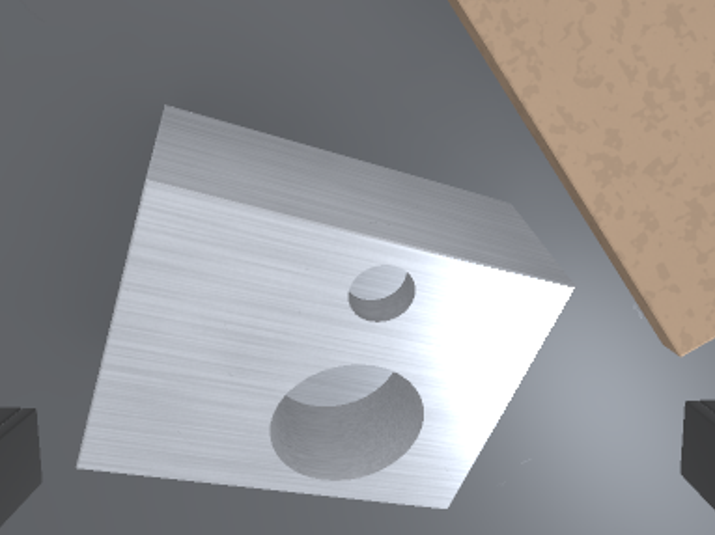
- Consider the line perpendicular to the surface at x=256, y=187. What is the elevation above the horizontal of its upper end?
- 0°
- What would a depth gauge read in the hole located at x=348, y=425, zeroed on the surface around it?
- 3.0 cm
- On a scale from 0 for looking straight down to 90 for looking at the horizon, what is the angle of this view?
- 33°
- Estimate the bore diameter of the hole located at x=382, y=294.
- 1.6 cm
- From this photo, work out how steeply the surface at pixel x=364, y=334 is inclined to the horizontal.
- 0°
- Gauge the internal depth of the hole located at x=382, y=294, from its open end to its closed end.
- 1.0 cm
